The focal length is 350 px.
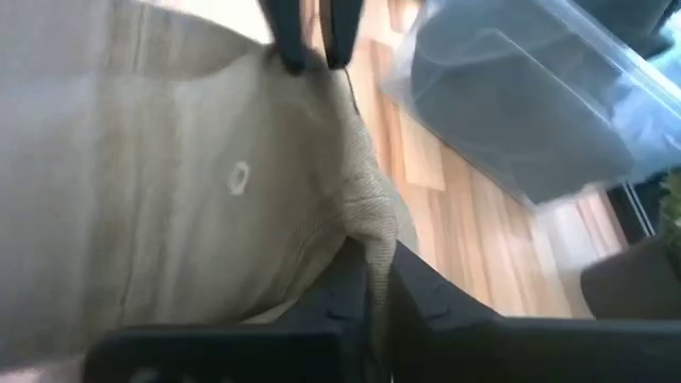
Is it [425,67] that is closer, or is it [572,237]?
[425,67]

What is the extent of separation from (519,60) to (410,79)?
0.093 m

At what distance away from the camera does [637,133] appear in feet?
0.786

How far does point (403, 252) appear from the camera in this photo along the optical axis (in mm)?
91

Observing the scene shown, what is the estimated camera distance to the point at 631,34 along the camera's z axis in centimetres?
26.6

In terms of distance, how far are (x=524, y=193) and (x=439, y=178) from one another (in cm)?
9.0

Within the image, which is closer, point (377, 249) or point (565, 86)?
point (377, 249)

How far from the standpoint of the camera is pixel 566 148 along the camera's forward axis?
0.276 m

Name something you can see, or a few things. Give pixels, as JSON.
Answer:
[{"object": "hat", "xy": [192, 182]}]

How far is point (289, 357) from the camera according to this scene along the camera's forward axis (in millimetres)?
35

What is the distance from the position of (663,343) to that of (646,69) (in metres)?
0.256

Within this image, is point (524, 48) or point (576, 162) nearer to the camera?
point (524, 48)

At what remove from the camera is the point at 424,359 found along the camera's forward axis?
2.43 inches

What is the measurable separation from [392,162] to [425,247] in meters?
0.078

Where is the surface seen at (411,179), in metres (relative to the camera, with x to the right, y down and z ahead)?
(0.061, -0.012, 0.299)

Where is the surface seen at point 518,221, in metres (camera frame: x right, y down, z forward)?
(0.170, 0.027, 0.329)

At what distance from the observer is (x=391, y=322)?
82 millimetres

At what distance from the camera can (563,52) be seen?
230 mm
